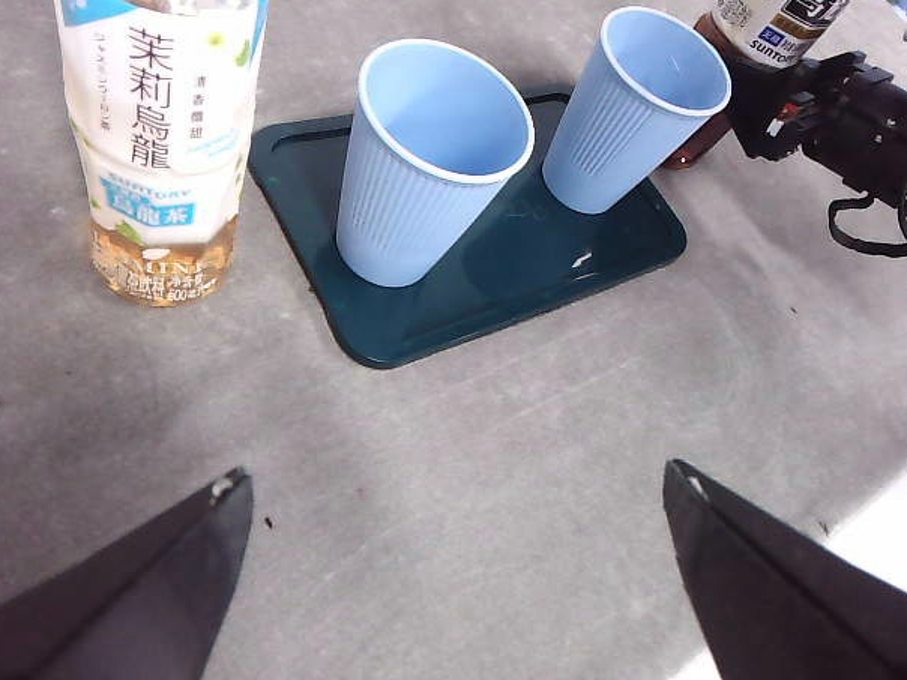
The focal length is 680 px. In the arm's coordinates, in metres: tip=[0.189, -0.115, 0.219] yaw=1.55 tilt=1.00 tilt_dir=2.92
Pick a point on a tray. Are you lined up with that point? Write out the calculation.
Tray: pixel (419, 329)
Spot straight below the gripper: (316, 661)
Gap right in the picture ≈ 0.035 m
Gap up in the picture ≈ 0.163 m
Picture right, in the arm's axes = (cos(yaw), sin(yaw)) = (cos(1.55), sin(1.55)) = (0.021, 1.000)
Picture up, in the arm's axes = (-sin(yaw), cos(yaw)) = (-1.000, 0.021)
Move = gap right · picture right + gap up · picture up = 0.035 · (0.021, 1.000) + 0.163 · (-1.000, 0.021) = (-0.162, 0.038) m
New position = tip + move = (0.189, -0.115) + (-0.162, 0.038) = (0.027, -0.077) m
Distance to move = √((-0.162)² + 0.038²) = 0.166 m
Lined up (within 0.02 m)? 0.166 ≥ 0.02, so no
